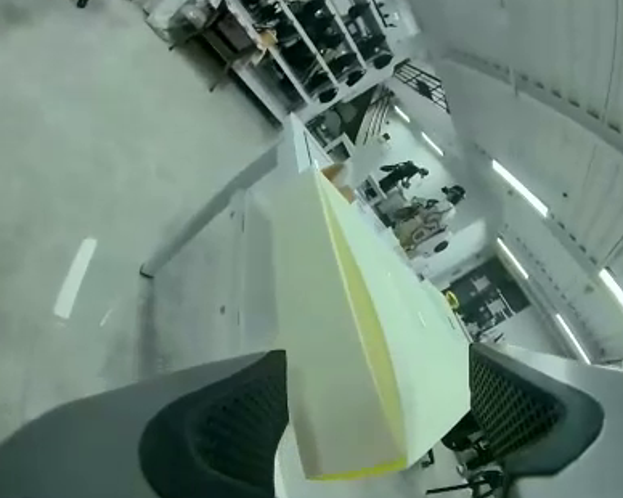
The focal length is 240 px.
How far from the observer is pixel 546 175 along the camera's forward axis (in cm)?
220.7

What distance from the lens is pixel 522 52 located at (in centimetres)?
141.3

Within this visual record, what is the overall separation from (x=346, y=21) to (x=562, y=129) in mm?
2788

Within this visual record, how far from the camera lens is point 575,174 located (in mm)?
1635

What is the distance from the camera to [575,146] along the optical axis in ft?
4.730

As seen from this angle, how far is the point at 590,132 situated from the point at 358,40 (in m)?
2.760

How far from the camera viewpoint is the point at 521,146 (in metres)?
2.465

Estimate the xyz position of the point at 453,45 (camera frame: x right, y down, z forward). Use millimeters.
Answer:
(1956, -3115, 2521)

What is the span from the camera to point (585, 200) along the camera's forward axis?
1.654m

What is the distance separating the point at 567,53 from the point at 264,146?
3.126 m

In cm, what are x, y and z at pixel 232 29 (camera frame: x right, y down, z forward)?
(-94.2, -214.9, 196.0)

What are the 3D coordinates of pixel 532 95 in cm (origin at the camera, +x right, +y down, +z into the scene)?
(216.8, -160.5, 153.0)

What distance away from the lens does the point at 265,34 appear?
1.826 m

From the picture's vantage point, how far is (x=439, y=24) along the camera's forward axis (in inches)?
94.06

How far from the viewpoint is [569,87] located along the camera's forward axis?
112.7cm

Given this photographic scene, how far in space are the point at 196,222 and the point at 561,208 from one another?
160.16 inches
